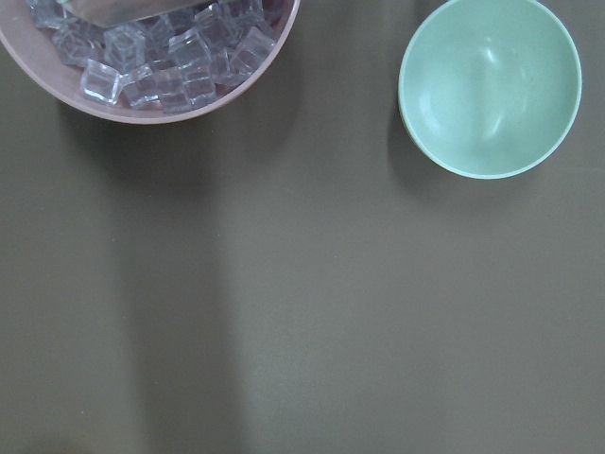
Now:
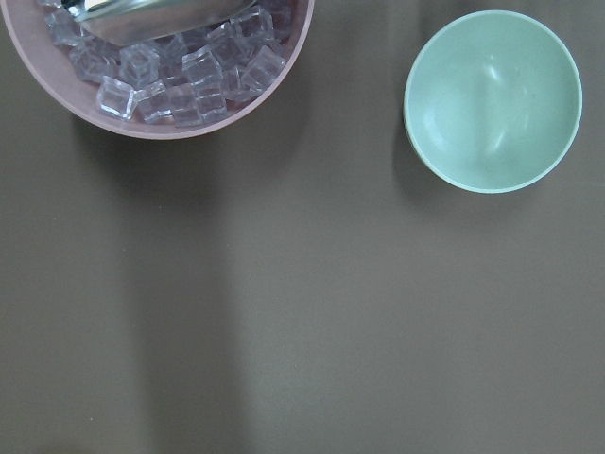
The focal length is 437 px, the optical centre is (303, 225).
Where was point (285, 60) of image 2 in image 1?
[274, 41]
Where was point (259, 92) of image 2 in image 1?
[249, 75]
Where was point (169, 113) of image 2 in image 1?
[156, 97]
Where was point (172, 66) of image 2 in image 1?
[159, 49]
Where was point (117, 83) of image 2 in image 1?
[102, 67]
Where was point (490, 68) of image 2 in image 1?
[487, 51]
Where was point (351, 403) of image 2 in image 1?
[346, 394]
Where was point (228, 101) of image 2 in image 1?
[217, 85]
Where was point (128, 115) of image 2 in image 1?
[113, 100]
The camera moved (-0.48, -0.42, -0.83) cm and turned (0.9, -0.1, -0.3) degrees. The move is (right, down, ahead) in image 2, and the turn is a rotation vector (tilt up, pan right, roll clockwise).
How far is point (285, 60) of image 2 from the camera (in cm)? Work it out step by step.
In image 1: (274, 41)
Lens distortion: small
With the camera's turn undone = (274, 41) rotated by (-0.9, 0.1, 0.3) degrees = (276, 49)
Parallax in y = 49 - 60 = -11 px
Pixels from centre = 49 - 225 = -176 px
Depth = (focal length × move down - pixels from centre × move ahead) / parallax = (437 × (-0.42) - (-176) × (-0.83)) / (-11) = (-183.54 - 146.08) / (-11) = -329.62 / (-11) = 30.0 cm
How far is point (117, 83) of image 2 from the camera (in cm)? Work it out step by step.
In image 1: (102, 67)
Lens distortion: small
With the camera's turn undone = (102, 67) rotated by (-0.9, 0.1, 0.3) degrees = (105, 74)
Parallax in x = 105 - 117 = -12 px
Pixels from centre = 105 - 303 = -198 px
Depth = (focal length × move right - pixels from centre × move ahead) / parallax = (437 × (-0.48) - (-198) × (-0.83)) / (-12) = (-209.76 - 164.34) / (-12) = -374.1 / (-12) = 31.2 cm
